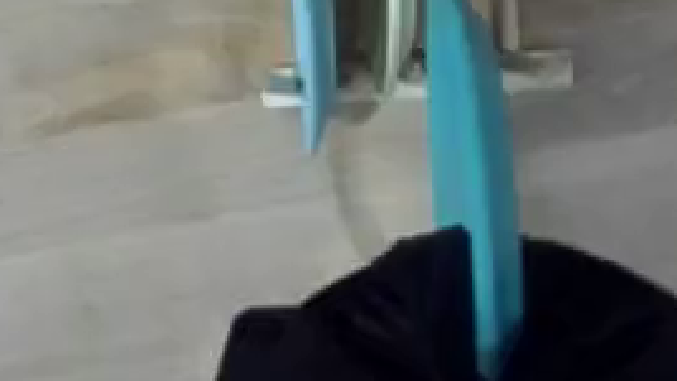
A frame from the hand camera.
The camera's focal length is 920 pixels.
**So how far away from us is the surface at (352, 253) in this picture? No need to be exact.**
40 cm

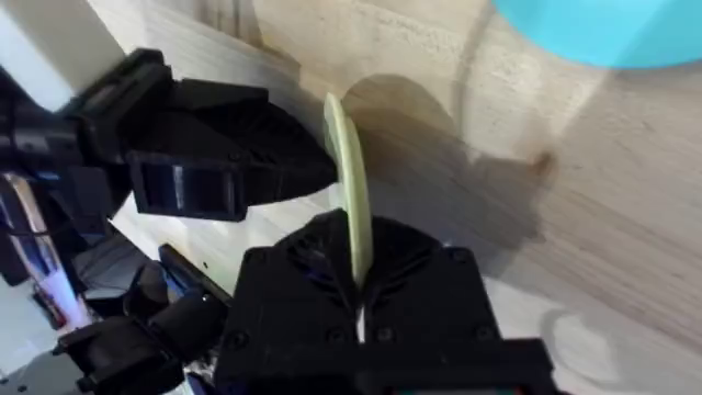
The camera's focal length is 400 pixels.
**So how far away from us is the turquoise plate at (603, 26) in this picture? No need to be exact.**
13 cm

